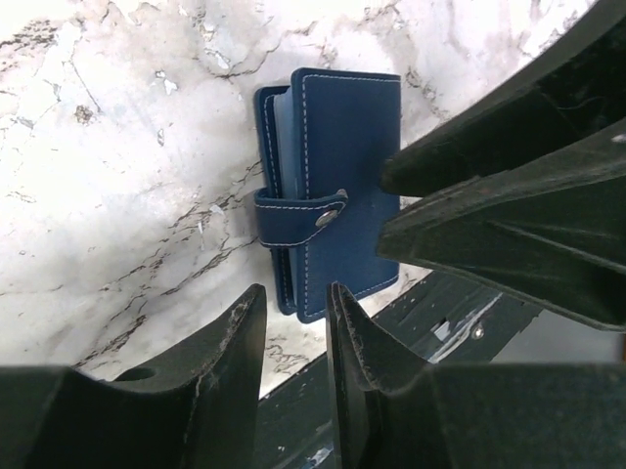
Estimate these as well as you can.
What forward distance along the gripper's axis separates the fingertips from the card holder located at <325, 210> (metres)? 0.034 m
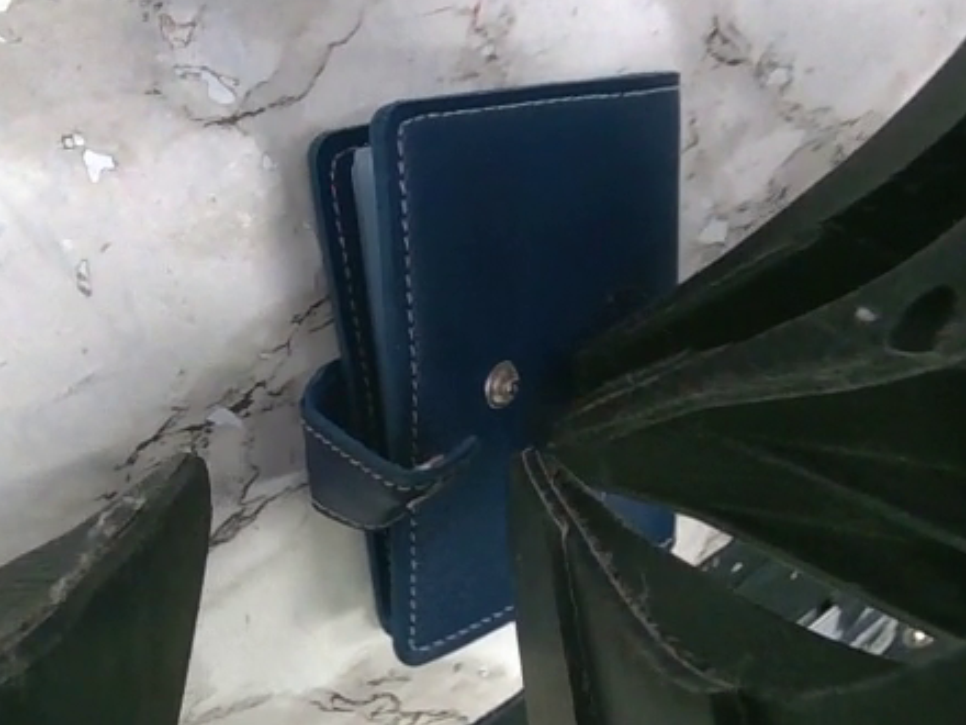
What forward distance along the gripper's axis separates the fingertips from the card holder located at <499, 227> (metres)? 0.038 m
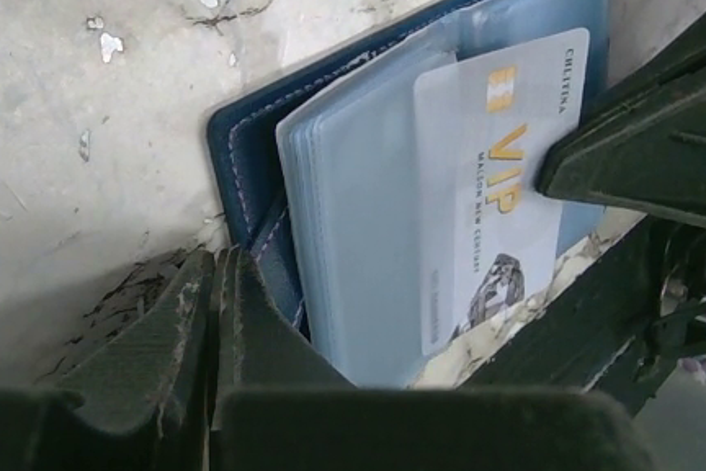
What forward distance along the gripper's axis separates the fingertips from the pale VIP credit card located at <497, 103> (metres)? 0.047 m
